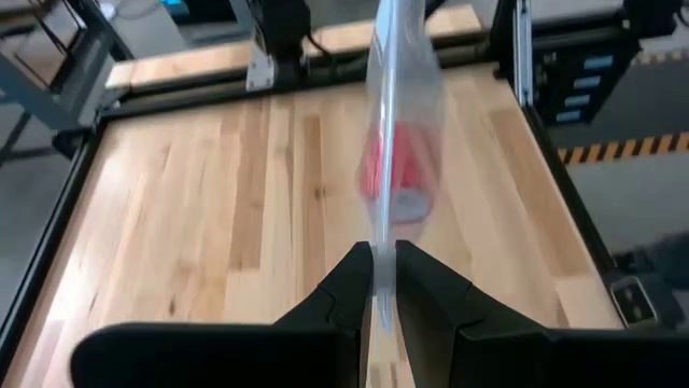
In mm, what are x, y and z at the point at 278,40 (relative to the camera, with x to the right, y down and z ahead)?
(-110, -251, 557)

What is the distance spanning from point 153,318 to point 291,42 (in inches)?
17.87

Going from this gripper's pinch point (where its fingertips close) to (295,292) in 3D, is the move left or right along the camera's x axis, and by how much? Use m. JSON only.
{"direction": "left", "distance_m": 0.074}

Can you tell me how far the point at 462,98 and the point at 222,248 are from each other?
0.437 m

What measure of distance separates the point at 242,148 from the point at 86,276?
0.941 ft

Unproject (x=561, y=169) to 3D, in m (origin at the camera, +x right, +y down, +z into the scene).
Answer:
(0.295, -0.037, 0.475)

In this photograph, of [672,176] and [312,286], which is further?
[672,176]

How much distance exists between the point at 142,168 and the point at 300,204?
0.957ft

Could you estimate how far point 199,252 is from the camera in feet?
1.577

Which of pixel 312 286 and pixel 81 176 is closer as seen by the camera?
pixel 312 286

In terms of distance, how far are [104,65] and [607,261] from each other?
6.259 feet

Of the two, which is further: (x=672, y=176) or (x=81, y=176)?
(x=672, y=176)

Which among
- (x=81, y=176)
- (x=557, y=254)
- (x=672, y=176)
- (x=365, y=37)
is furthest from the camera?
(x=672, y=176)

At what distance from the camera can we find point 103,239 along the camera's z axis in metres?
0.513

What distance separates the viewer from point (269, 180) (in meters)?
0.530

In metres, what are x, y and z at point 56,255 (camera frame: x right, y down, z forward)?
(-0.429, 0.087, 0.509)

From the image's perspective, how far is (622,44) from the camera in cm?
57.6

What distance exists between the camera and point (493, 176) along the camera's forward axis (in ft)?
1.587

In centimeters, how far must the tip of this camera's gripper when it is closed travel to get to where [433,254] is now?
34.5

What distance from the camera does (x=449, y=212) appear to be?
1.520 feet

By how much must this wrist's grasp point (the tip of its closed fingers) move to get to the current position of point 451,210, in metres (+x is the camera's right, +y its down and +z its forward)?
(0.130, -0.001, 0.355)

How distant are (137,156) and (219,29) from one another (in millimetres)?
1880

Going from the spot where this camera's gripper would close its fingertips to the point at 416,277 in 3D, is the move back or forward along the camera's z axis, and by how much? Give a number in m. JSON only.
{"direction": "back", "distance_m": 0.032}

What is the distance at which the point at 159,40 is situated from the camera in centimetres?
217.5

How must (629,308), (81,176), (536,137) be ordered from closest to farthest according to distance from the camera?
(629,308) → (536,137) → (81,176)

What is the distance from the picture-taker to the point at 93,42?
1.489m

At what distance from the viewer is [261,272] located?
453 mm
